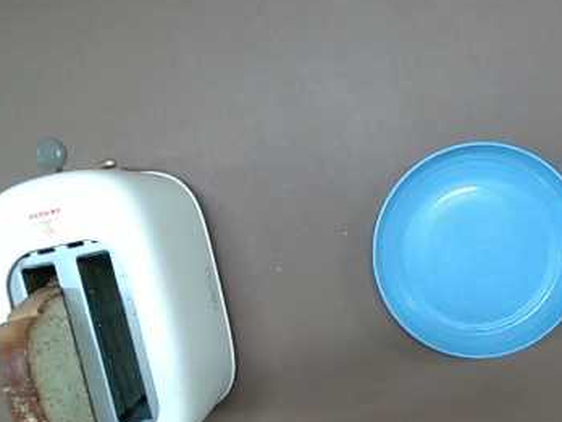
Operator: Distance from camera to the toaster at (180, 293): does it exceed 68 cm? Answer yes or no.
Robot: no
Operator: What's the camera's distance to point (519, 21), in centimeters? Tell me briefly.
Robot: The estimated depth of point (519, 21) from the camera is 57.5 cm.
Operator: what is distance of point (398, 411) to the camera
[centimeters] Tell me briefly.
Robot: The depth of point (398, 411) is 59.3 cm.
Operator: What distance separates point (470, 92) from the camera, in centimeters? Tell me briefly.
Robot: Looking through the camera, point (470, 92) is about 58.2 cm away.
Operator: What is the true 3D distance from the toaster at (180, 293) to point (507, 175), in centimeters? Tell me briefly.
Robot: Point (507, 175) lies at a distance from the toaster at (180, 293) of about 31.3 cm.
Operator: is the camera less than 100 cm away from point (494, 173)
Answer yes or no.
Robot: yes
